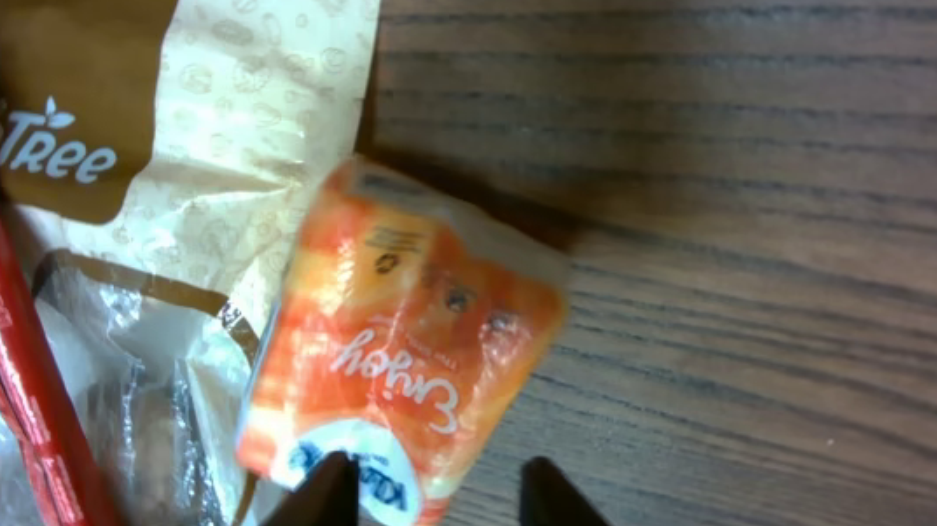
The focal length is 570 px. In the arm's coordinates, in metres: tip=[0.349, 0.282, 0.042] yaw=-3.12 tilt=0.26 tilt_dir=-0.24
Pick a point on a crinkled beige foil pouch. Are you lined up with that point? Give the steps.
Crinkled beige foil pouch: pixel (156, 83)
Where the gripper would land: (452, 459)
Gap right in the image ≈ -0.073 m
Gap up in the image ≈ 0.062 m
Image right, in the arm's axes = (cos(yaw), sin(yaw)) = (cos(-3.12), sin(-3.12)) = (-1.000, -0.022)
Image up, in the arm's axes = (-sin(yaw), cos(yaw)) = (0.022, -1.000)
Move = gap right × image right + gap up × image up = -0.073 × (-1.000, -0.022) + 0.062 × (0.022, -1.000) = (0.074, -0.060) m
Goal = tip + move = (0.349, 0.282) + (0.074, -0.060) = (0.423, 0.222) m
Distance to move = √(0.074² + (-0.060)²) = 0.095 m
Lined up (within 0.02 m)? 0.095 ≥ 0.02, so no
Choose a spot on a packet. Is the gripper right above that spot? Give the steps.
Packet: pixel (416, 322)
Where the gripper would land: (452, 459)
Gap right in the image ≈ -0.007 m
Gap up in the image ≈ 0.024 m
Image right, in the arm's axes = (cos(yaw), sin(yaw)) = (cos(-3.12), sin(-3.12)) = (-1.000, -0.022)
Image up, in the arm's axes = (-sin(yaw), cos(yaw)) = (0.022, -1.000)
Move = gap right × image right + gap up × image up = -0.007 × (-1.000, -0.022) + 0.024 × (0.022, -1.000) = (0.008, -0.024) m
Goal = tip + move = (0.349, 0.282) + (0.008, -0.024) = (0.357, 0.258) m
Distance to move = √(0.008² + (-0.024)²) = 0.025 m
Lined up (within 0.02 m)? 0.025 ≥ 0.02, so no
